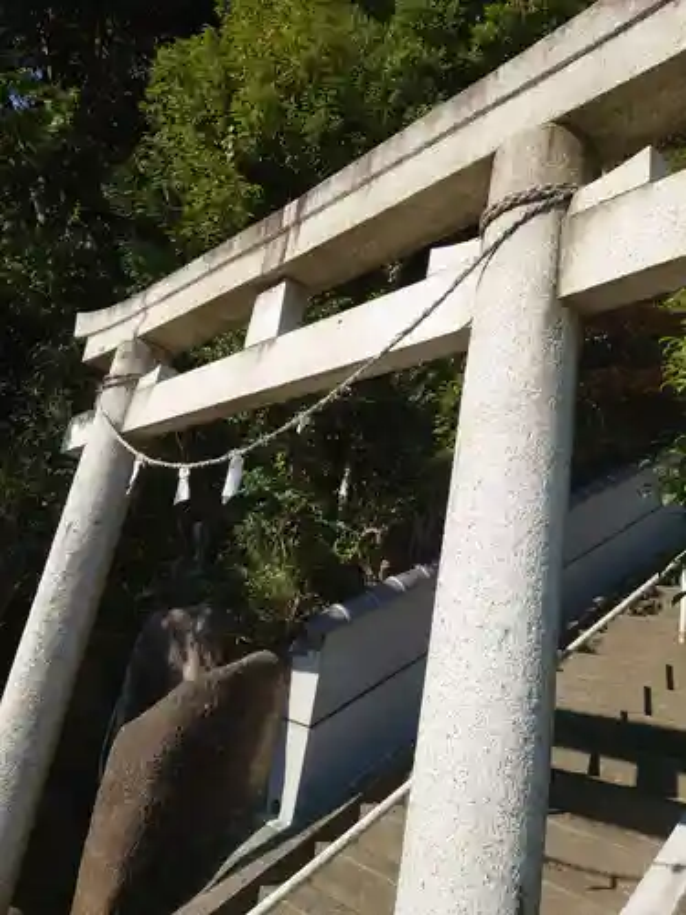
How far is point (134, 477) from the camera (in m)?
4.645
